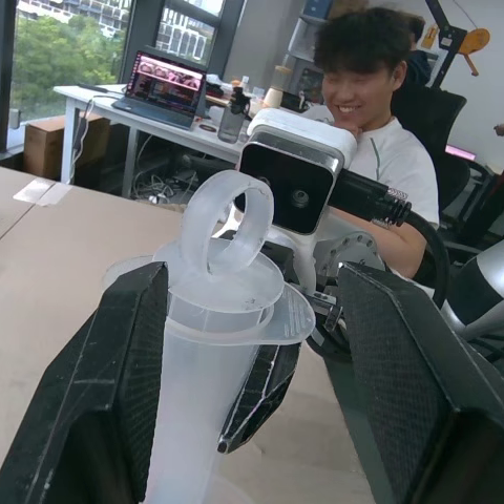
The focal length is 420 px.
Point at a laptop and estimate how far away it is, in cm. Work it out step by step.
Position in the image: (165, 88)
Endpoints: (130, 79), (198, 100)
Size in pixels = √((198 - 130)² + (100 - 79)²) = 71 px
True size ≈ 26.0 cm
Distance from the camera = focal length × true size / size in pixels = 420 × 26.0 / 71 = 153.8 cm
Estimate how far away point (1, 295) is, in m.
0.386
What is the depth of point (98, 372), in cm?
6.2
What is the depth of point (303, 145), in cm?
17.4
